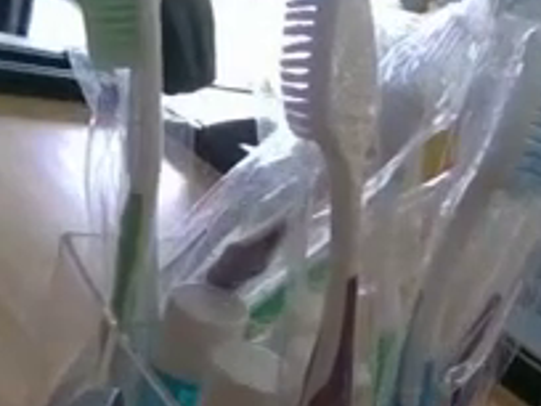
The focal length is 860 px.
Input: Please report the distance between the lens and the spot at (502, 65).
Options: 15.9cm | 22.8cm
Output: 15.9cm
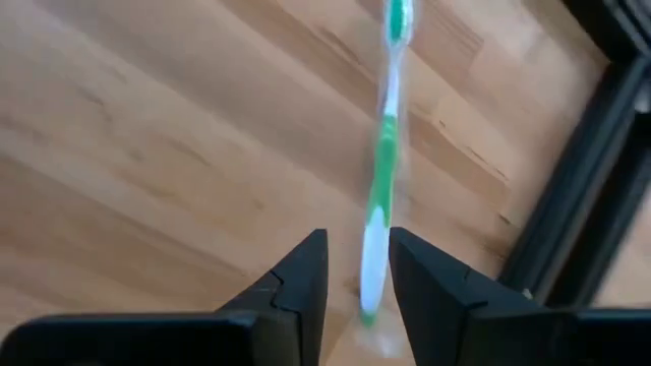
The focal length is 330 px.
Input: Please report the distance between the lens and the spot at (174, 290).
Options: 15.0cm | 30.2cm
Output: 15.0cm
